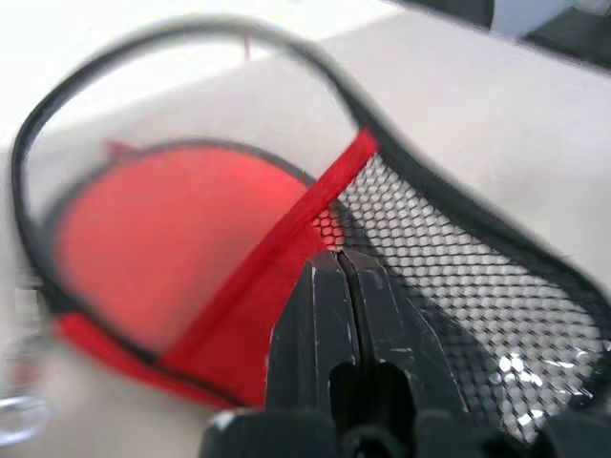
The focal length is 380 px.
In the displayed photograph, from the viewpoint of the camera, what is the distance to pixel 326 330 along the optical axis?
0.207 feet

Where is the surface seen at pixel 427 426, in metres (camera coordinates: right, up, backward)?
(0.017, -0.028, -0.053)

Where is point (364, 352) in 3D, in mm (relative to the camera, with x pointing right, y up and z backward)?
(10, -20, -61)

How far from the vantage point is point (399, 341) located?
0.063 meters

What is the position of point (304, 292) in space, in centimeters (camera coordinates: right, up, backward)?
(0.0, -1.2, -7.4)

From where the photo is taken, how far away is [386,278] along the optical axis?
0.252 feet

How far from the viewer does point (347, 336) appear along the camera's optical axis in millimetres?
63

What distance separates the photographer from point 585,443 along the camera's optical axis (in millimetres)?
51

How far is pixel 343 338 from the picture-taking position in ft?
0.203

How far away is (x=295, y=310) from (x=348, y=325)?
1.2cm

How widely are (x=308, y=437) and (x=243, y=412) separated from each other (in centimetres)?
1.0

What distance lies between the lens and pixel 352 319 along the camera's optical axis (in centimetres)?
6.6

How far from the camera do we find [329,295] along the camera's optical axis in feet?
0.231

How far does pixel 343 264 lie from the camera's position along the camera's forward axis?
0.084 metres
